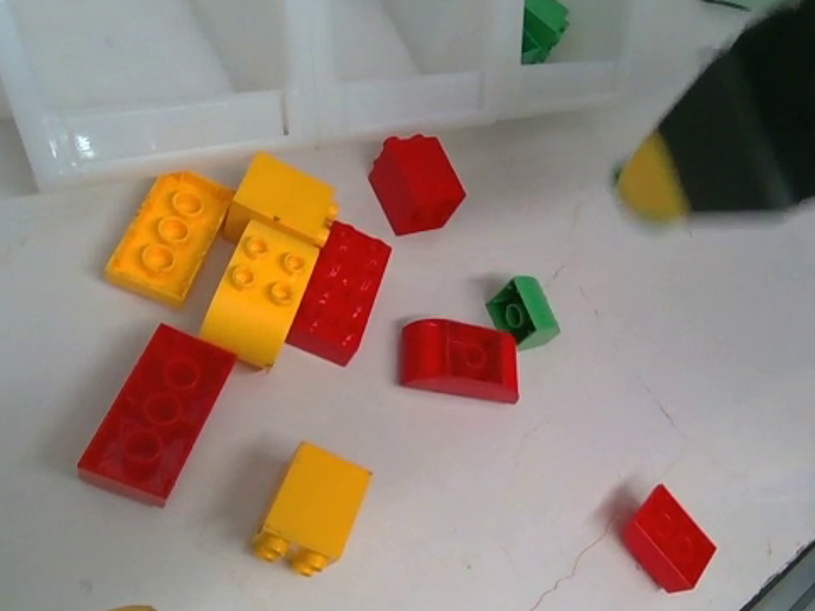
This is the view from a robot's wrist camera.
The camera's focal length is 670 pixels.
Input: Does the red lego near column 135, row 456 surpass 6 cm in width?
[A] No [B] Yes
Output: [A] No
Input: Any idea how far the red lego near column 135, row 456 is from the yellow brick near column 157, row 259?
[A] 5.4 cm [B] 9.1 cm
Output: [B] 9.1 cm
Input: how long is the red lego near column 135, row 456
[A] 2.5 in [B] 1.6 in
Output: [A] 2.5 in
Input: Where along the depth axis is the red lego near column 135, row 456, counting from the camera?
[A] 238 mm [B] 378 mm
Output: [A] 238 mm
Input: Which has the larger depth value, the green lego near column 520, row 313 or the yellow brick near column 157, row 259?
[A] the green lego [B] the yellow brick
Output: [A] the green lego
